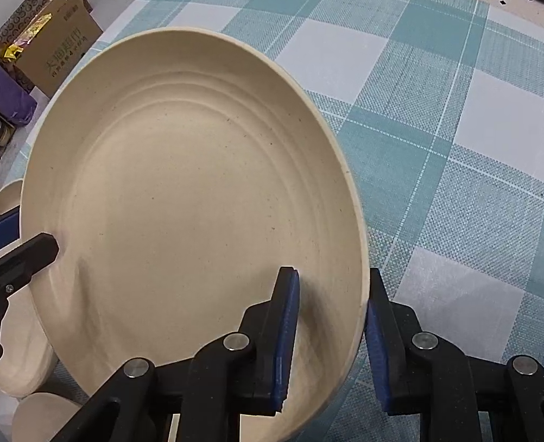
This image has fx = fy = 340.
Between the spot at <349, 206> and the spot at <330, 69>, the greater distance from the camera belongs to the spot at <330, 69>.
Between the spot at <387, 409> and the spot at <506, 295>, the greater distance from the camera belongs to the spot at <506, 295>.
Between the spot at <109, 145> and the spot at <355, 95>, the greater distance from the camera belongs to the spot at <355, 95>.
